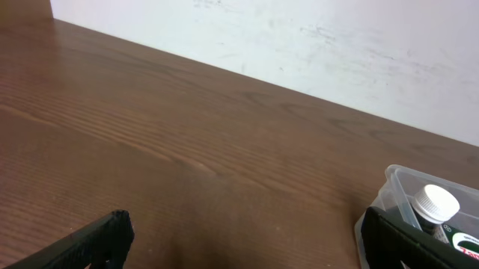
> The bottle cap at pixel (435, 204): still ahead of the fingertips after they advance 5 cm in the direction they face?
yep
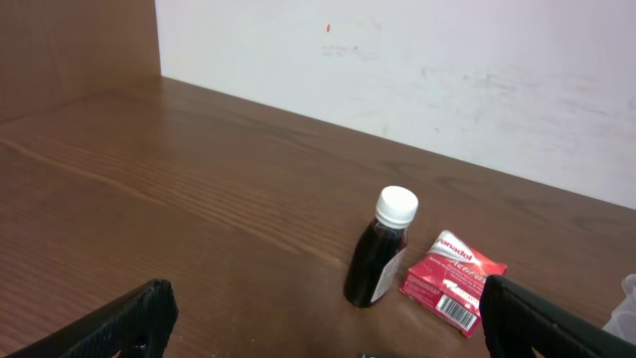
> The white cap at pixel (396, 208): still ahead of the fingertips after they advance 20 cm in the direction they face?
nope
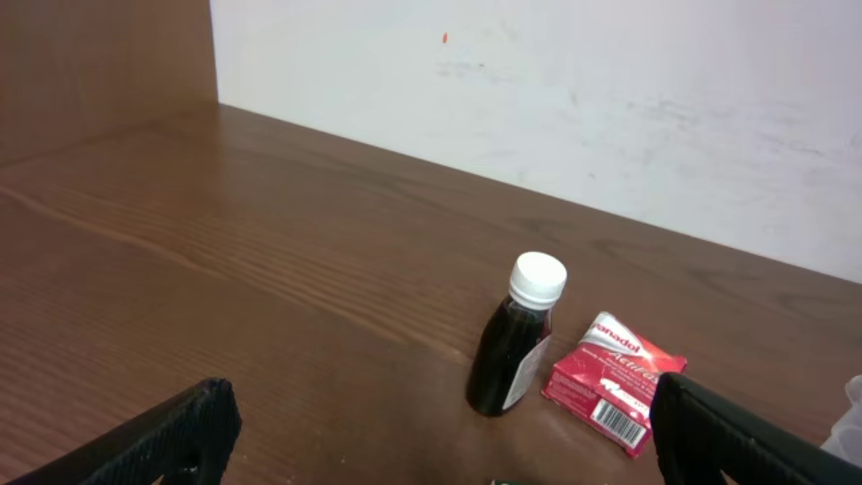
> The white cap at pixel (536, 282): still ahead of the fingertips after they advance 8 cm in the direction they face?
yep
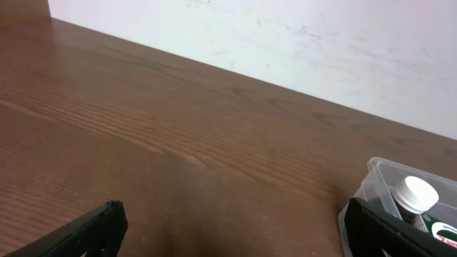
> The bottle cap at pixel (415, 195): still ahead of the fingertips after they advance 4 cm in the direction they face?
yep
